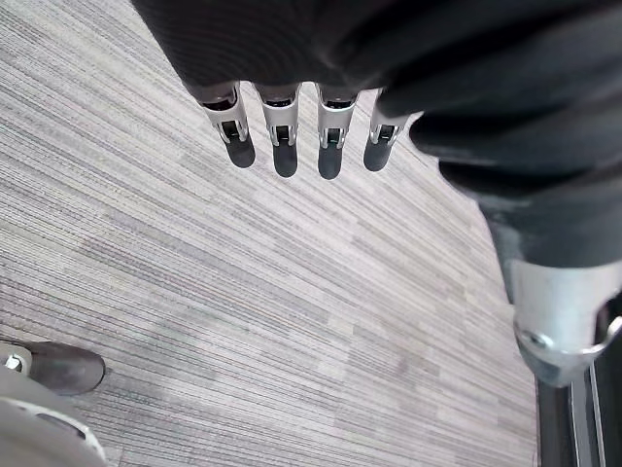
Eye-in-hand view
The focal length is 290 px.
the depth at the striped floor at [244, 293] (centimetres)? 61.3cm.
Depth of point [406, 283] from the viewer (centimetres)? 89.5cm.
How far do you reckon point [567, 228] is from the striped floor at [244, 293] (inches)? 23.4in.
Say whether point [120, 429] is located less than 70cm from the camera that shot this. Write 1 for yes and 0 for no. 1
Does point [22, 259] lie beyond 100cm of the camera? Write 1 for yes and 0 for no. 0
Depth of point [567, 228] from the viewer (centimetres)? 7.2cm.
